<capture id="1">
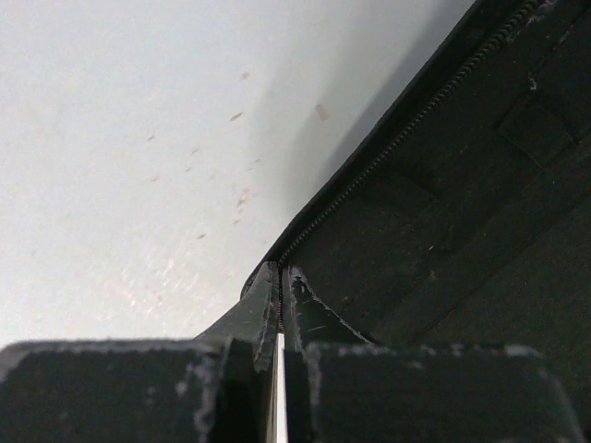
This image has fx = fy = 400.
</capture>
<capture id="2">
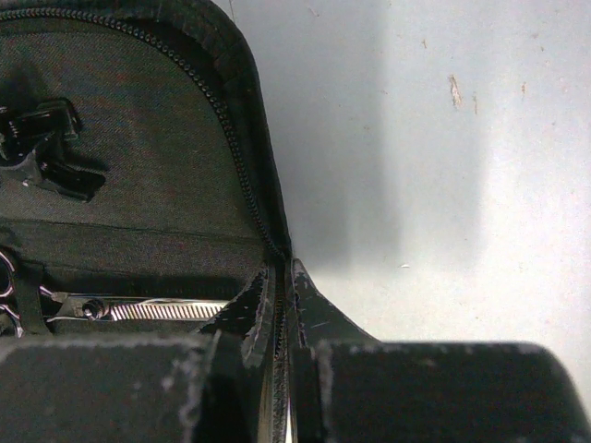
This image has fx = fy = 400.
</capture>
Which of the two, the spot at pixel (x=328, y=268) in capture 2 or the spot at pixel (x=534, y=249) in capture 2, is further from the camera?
the spot at pixel (x=328, y=268) in capture 2
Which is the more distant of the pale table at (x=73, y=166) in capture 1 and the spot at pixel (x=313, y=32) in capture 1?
My answer is the pale table at (x=73, y=166) in capture 1.
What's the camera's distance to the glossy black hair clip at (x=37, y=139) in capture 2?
Somewhere near 15 cm.
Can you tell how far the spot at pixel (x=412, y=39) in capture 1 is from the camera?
Approximately 16 cm.
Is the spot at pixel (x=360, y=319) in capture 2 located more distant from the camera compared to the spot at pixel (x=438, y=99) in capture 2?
Yes.
